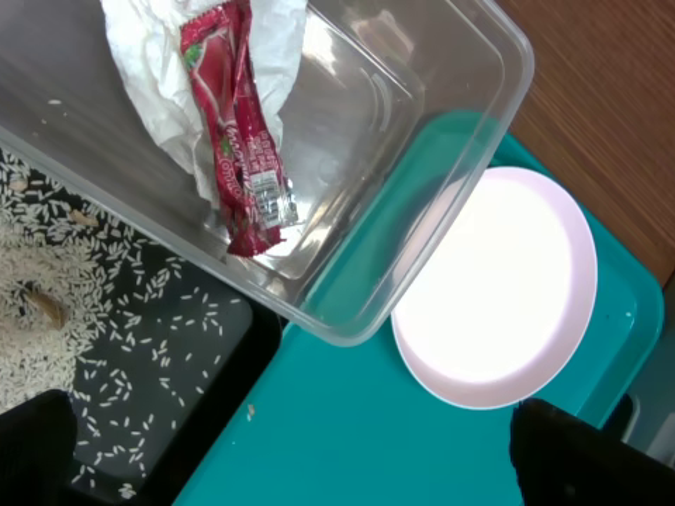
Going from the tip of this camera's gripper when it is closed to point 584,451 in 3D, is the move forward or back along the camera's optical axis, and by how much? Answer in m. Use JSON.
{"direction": "back", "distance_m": 0.018}

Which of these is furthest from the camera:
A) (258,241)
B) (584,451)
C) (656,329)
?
(656,329)

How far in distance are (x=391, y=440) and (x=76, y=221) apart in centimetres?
27.9

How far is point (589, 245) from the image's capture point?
381 millimetres

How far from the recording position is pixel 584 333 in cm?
42.3

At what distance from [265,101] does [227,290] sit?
4.86 inches

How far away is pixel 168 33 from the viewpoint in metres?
0.236

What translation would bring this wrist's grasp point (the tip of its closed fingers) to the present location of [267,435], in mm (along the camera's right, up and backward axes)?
(-41, -97, -230)

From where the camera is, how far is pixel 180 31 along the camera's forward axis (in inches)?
9.40

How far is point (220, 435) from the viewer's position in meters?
0.311

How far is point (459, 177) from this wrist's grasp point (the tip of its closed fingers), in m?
0.178

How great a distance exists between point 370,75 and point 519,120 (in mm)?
136

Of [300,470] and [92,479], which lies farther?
[300,470]

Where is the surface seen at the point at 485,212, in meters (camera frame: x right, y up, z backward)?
(0.112, 0.031, -0.361)

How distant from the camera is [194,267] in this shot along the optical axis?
291 millimetres

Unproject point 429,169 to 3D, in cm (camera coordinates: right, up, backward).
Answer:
(6.0, 5.5, -30.8)

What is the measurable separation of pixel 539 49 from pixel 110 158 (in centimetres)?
33.2

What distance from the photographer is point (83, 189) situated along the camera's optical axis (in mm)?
186

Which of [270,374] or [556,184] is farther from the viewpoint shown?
[556,184]

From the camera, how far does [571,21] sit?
1.253 feet

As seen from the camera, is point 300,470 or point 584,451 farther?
point 300,470

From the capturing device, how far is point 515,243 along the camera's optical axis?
1.239ft

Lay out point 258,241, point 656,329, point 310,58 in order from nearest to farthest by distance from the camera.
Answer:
point 258,241 → point 310,58 → point 656,329

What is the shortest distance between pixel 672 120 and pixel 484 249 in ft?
0.747

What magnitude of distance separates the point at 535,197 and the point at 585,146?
8.2 cm

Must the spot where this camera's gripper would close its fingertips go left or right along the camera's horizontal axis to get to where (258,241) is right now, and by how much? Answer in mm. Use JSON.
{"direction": "left", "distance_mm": 32}

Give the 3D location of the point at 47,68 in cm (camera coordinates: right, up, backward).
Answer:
(-16.6, 10.6, -24.5)
